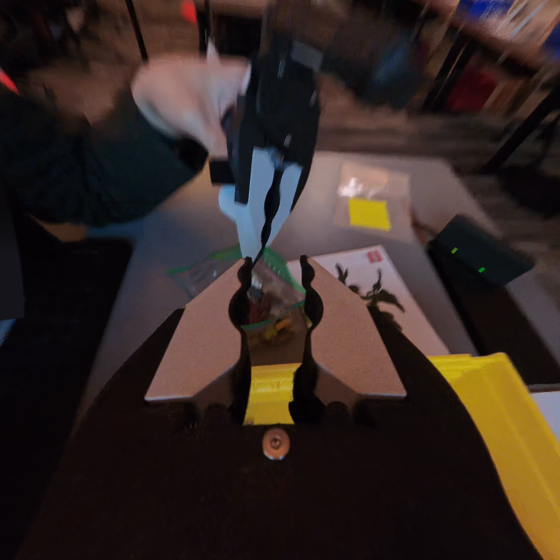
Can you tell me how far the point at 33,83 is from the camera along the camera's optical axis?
2.105 metres

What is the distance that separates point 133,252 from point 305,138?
31.2 centimetres

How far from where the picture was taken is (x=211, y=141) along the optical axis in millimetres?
197

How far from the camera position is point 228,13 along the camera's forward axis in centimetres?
131.4

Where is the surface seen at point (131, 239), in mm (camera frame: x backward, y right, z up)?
(-383, -242, 66)

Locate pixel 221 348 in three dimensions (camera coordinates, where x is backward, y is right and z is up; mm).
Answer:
(-77, -19, -22)

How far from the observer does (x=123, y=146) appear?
0.881 ft

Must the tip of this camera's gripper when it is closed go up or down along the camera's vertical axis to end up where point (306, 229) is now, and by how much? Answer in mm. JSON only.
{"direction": "up", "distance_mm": 79}

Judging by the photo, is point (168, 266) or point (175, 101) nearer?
point (175, 101)

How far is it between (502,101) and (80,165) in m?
3.787

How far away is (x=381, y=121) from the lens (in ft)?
7.489

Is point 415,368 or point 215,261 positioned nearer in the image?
point 415,368

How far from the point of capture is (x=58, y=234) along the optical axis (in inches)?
14.79

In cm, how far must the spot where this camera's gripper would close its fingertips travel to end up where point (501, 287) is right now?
44.5

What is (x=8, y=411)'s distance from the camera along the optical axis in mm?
231

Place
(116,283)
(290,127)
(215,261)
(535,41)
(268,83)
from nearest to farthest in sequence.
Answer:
(268,83), (290,127), (215,261), (116,283), (535,41)

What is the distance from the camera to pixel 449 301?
1.213 ft

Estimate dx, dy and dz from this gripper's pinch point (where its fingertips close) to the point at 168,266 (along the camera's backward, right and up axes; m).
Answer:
(-0.208, -0.170, 0.008)

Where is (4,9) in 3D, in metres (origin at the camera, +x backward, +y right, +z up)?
(-1.634, -1.916, 1.882)

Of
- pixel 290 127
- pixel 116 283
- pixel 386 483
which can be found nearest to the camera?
pixel 386 483

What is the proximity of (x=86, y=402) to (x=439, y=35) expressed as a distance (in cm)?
451.1

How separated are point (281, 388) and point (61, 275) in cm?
32.7

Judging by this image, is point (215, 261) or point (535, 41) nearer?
point (215, 261)

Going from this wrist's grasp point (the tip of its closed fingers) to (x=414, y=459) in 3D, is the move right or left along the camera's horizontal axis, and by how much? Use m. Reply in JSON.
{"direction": "right", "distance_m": 0.029}

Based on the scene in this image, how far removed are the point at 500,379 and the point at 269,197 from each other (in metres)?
0.273

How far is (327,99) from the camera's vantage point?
2.434 meters

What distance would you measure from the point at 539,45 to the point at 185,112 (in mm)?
2382
